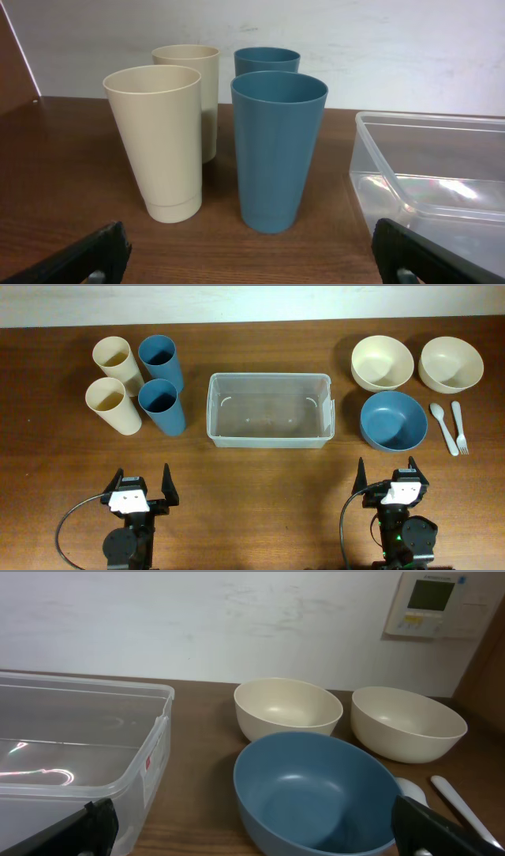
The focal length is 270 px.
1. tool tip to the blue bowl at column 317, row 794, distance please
approx. 25.6 centimeters
